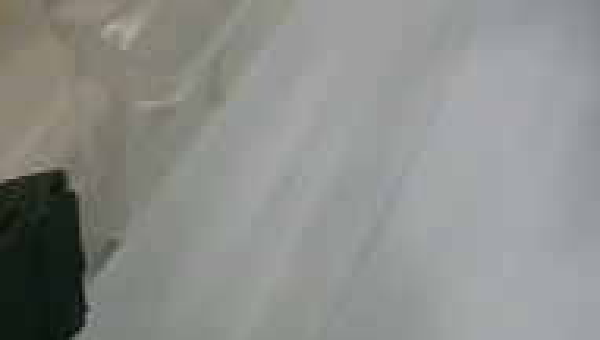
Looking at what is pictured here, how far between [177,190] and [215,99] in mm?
34

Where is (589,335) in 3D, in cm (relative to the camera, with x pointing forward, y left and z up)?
(20.5, -8.9, -5.1)

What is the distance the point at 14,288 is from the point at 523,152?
198mm

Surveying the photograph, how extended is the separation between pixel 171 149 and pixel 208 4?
0.10 metres

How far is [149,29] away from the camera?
0.11 meters

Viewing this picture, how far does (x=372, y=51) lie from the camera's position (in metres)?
0.25

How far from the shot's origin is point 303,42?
9.84 inches

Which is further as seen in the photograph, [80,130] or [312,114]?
[312,114]

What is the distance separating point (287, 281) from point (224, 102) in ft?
0.22

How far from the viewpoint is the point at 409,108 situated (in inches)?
9.48

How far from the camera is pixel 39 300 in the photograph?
7.9 cm

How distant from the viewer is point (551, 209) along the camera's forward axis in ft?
0.74

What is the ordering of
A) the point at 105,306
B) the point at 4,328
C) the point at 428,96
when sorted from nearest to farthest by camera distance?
1. the point at 4,328
2. the point at 105,306
3. the point at 428,96

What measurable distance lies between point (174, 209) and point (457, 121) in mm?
104

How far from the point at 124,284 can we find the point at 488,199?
119 mm

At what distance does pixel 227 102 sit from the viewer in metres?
0.23

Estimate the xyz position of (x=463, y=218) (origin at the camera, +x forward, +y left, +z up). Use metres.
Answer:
(0.220, -0.054, -0.016)

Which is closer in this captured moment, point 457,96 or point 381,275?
point 381,275

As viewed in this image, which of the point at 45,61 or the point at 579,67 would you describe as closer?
the point at 45,61

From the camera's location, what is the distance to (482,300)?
206 millimetres

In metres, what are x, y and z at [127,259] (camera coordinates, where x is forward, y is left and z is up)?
(0.197, 0.049, -0.026)

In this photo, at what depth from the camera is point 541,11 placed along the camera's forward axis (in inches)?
10.91

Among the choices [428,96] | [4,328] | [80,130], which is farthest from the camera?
[428,96]
